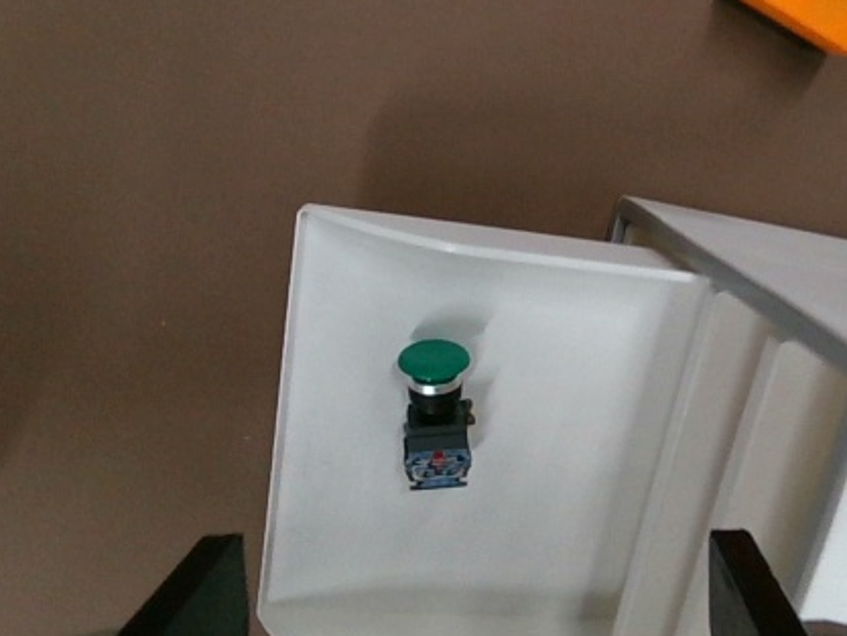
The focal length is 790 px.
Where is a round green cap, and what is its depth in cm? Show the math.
Position in the image: (435, 360)
Edge pixels: (399, 362), (470, 362)
Apparent size = 470 - 399 = 71 px
Actual size: about 3.8 cm
Depth = focal length * actual size / apparent size = 790 * 3.8 / 71 = 42.3 cm
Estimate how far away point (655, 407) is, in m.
0.48
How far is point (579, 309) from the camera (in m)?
0.45
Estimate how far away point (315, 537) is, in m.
0.46
